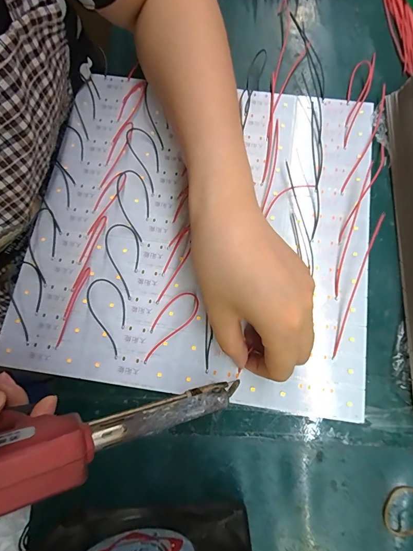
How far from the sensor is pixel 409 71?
292 millimetres

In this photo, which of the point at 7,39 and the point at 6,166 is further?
the point at 6,166

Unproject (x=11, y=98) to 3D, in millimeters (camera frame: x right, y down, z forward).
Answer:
(-114, -104, 191)

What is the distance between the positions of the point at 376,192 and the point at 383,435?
0.634 feet

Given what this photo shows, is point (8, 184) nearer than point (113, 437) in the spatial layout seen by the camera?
No

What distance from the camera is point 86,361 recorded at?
0.25m

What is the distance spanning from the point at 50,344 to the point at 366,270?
256mm

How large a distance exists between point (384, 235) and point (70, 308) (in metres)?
0.26

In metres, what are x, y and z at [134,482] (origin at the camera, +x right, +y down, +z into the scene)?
(-0.049, 0.145, 0.226)

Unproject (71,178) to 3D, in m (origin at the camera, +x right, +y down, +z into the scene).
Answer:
(-0.119, -0.087, 0.287)

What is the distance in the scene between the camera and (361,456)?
22.0 centimetres

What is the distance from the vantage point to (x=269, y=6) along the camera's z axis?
321 millimetres

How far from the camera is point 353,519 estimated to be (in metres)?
0.21

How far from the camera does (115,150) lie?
0.954 feet

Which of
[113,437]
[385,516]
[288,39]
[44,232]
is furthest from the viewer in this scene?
[288,39]

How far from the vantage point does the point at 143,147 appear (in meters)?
0.29

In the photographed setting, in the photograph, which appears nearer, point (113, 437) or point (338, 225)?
point (113, 437)

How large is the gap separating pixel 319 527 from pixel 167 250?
8.91 inches

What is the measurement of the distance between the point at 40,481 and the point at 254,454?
0.14m

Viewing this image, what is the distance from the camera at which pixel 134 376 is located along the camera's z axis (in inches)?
9.54

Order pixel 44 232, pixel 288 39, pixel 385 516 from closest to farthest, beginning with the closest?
pixel 385 516, pixel 44 232, pixel 288 39

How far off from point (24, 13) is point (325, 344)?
0.927 ft

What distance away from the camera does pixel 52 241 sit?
0.897 ft
